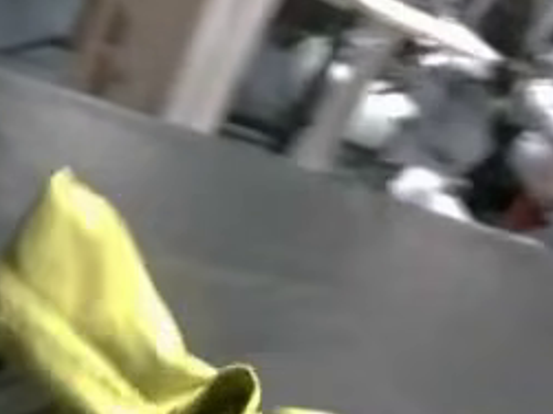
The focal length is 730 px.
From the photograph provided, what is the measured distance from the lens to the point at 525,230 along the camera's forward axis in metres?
2.360

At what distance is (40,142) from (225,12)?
797 mm

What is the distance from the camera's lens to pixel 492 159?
2540 mm

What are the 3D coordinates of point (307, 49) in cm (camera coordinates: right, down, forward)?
(12.4, -69.1, 334.6)

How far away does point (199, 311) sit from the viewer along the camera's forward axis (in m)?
0.446

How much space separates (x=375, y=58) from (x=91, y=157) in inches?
47.83

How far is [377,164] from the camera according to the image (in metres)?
3.235

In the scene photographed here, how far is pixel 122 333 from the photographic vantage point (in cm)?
23.7

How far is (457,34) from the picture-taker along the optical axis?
5.433 ft

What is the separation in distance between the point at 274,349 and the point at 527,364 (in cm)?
26.2

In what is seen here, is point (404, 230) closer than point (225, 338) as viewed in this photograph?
No

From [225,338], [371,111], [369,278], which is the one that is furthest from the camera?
[371,111]

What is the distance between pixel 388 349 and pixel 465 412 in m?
0.068

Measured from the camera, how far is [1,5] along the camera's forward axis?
2697 millimetres

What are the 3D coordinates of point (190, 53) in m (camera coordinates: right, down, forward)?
(-0.152, -0.261, 1.270)

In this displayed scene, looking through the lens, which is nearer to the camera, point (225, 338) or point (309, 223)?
point (225, 338)

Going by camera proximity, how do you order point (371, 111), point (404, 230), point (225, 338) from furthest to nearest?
point (371, 111)
point (404, 230)
point (225, 338)

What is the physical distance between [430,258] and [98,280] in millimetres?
486

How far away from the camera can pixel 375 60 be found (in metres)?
1.656

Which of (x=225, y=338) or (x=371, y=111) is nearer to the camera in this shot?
(x=225, y=338)

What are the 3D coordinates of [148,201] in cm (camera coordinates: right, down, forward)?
(-9.3, -0.4, 51.6)

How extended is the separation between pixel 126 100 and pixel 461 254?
0.929 m

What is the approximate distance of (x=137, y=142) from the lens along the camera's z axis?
576 mm
